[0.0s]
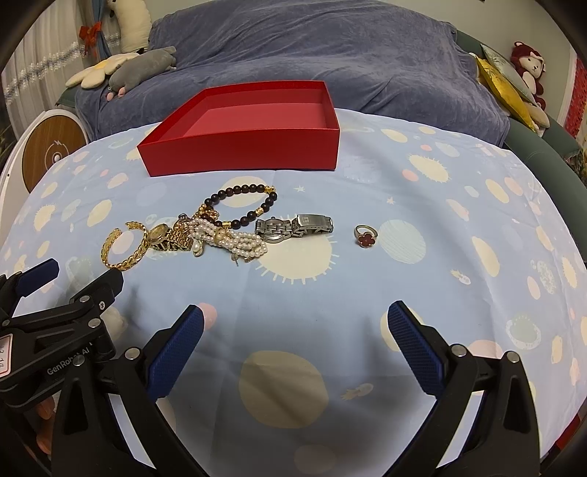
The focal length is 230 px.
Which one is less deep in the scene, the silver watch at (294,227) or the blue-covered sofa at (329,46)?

the silver watch

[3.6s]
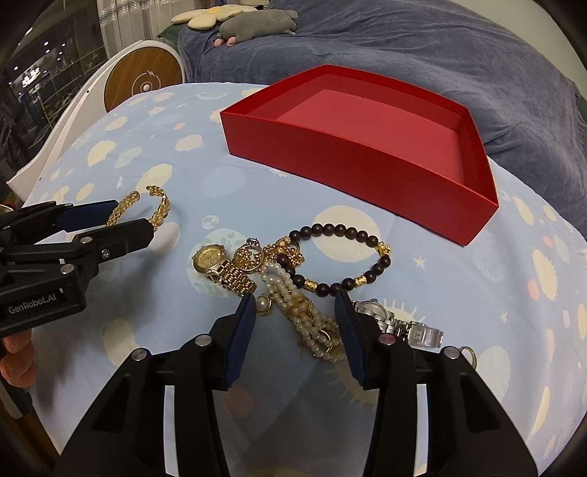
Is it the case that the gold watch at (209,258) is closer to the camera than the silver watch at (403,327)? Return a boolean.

false

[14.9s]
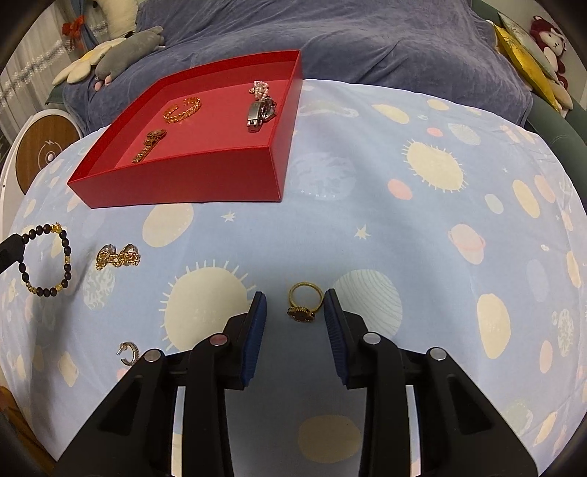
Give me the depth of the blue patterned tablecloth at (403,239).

13.9 cm

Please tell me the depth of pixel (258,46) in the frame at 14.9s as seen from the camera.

52.9 cm

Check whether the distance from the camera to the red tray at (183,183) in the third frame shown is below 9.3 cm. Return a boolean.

false

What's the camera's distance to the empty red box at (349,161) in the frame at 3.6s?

15.3 cm

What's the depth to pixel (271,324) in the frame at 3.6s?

12.2 cm

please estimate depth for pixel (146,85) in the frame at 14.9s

60.4 cm

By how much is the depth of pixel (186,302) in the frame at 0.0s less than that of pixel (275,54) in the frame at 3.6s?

53.0 cm

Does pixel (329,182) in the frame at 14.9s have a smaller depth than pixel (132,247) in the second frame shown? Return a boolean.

false

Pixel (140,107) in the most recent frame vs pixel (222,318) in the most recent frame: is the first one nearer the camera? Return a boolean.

false

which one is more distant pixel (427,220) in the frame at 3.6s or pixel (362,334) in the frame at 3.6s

pixel (427,220) in the frame at 3.6s

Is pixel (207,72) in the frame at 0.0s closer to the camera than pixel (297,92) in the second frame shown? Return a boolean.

false

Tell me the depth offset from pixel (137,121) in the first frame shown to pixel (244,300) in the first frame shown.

-60.0 cm

